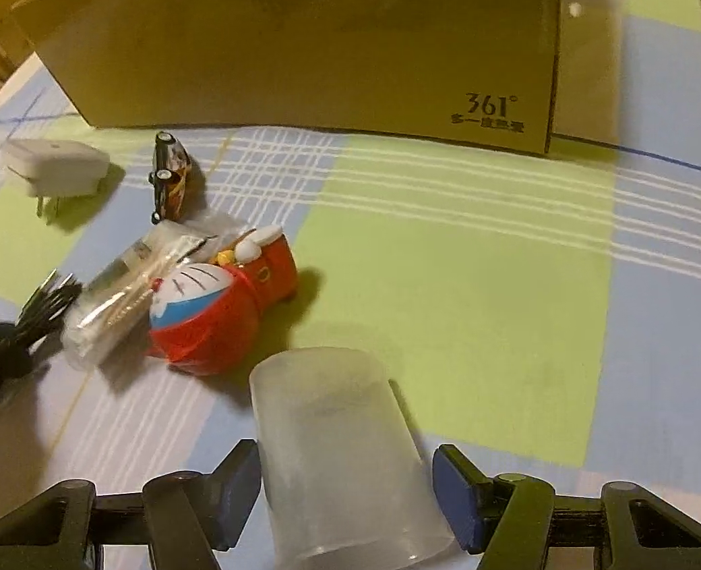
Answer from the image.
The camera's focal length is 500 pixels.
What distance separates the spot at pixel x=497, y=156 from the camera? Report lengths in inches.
9.8 in
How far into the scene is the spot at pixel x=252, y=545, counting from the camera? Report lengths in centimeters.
16.5 cm
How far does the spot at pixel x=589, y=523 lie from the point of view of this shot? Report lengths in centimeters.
7.9 cm
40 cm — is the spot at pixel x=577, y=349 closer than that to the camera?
yes
